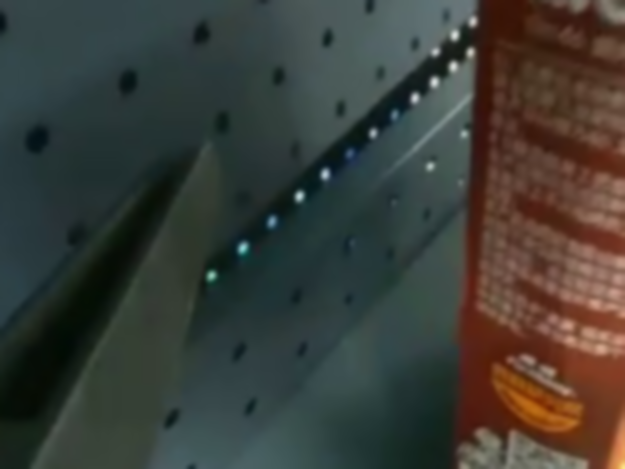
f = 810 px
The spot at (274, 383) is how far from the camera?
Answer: Around 9.9 inches.
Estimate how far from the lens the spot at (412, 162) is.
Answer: It's roughly 11.6 inches from the lens.
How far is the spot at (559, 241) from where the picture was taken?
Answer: 5.2 inches, roughly.
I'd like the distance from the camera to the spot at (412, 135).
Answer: Estimated at 11.4 inches.
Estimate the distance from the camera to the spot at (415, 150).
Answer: I'd estimate 11.6 inches.
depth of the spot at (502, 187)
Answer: 5.3 inches from the camera.
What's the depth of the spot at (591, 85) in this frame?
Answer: 4.4 inches or so.
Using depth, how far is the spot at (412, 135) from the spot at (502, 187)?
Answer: Roughly 6.3 inches in a straight line.
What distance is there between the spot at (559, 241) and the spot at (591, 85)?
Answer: Roughly 1.2 inches in a straight line.
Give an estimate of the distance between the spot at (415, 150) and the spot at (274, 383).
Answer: Roughly 3.9 inches.
